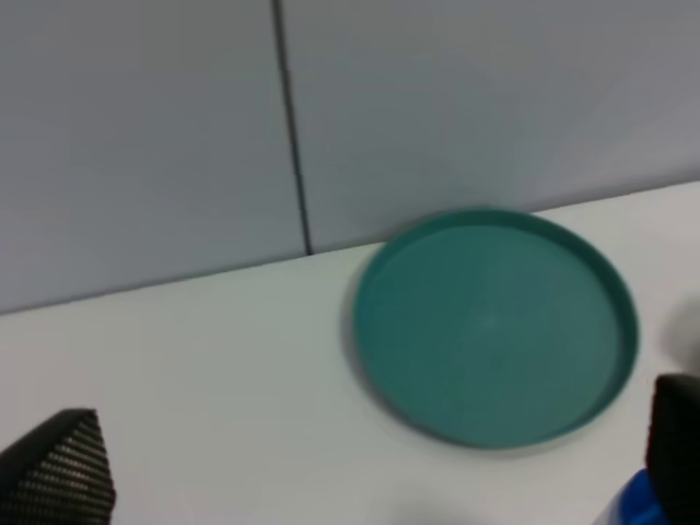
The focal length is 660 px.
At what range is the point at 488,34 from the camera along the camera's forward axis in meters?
0.46

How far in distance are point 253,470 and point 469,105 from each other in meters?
0.30

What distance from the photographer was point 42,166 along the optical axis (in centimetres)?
45.4

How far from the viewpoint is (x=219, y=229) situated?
1.746ft

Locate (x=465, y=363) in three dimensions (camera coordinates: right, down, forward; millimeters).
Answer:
(85, 77, 485)

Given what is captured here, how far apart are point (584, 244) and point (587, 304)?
0.05 metres

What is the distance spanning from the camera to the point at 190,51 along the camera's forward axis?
0.42 meters

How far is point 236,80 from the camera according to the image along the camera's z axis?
439 mm

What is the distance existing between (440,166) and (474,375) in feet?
0.56

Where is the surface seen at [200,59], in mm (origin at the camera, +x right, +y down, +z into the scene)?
(-94, -125, 423)

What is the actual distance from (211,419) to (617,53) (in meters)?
0.39

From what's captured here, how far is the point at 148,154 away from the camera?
0.47m

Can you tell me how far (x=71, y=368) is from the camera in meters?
0.50

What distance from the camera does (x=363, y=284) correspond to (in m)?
0.53

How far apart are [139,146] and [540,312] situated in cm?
32.0

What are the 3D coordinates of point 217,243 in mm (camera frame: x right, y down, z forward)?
(-108, -12, 544)

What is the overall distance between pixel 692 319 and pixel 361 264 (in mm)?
263

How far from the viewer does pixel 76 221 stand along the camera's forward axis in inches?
19.48
